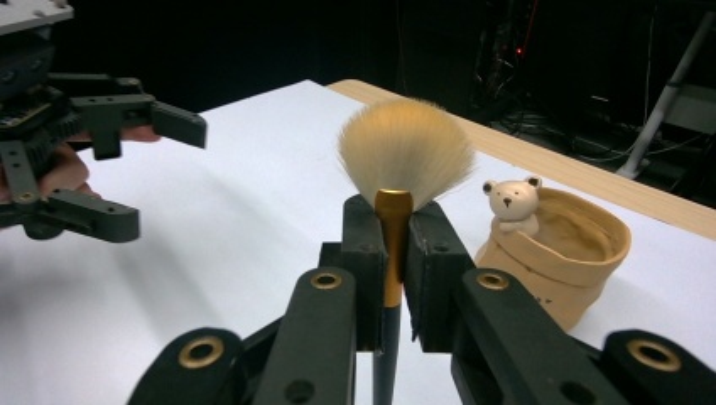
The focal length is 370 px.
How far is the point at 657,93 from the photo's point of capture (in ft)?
4.733

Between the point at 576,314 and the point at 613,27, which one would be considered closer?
the point at 576,314

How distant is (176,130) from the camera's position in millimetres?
261

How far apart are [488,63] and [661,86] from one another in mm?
677

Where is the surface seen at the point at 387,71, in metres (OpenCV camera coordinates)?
(0.131, -0.563, 1.586)

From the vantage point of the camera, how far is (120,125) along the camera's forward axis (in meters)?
0.244

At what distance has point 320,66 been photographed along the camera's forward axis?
141.0cm

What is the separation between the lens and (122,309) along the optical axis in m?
0.278

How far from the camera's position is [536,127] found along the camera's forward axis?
1.820m

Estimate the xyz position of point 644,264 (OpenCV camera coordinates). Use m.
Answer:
(0.236, 0.051, 0.299)

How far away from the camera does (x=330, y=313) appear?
6.0 centimetres

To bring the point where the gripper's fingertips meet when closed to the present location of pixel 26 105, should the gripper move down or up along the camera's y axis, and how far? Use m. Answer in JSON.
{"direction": "up", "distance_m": 0.062}

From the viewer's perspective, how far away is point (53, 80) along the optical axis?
0.233 m

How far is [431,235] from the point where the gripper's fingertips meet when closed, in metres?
0.032

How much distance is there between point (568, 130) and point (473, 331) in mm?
2015

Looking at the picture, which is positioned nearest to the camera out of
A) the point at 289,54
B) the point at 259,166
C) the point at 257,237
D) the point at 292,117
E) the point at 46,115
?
the point at 46,115

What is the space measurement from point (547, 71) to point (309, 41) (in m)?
1.233

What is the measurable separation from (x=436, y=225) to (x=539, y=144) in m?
1.825

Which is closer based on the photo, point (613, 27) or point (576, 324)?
point (576, 324)

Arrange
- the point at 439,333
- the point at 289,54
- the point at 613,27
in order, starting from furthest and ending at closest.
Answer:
the point at 613,27, the point at 289,54, the point at 439,333

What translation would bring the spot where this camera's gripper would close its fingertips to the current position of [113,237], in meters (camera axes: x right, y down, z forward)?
(-0.132, 0.011, 0.073)

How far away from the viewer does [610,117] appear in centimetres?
176.5

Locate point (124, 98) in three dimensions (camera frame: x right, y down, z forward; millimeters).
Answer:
(-156, -69, 244)

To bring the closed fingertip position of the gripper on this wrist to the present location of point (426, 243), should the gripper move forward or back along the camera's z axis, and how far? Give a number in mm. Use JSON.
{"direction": "back", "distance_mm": 34}

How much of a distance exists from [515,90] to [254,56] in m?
1.371

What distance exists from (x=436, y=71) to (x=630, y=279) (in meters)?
1.459

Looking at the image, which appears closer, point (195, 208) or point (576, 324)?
point (576, 324)
